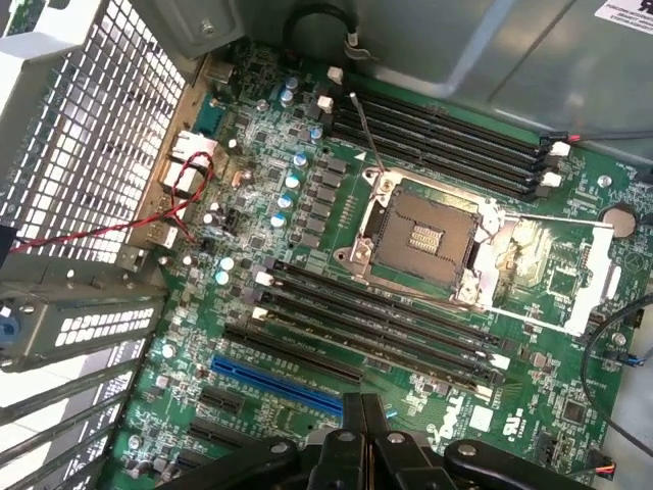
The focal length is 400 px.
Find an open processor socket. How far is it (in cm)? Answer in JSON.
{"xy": [423, 235], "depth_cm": 25.7}
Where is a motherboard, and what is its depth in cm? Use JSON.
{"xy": [571, 276], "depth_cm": 25.5}
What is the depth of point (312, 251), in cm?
25.8
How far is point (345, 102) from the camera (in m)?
0.261
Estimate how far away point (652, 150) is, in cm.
24.1
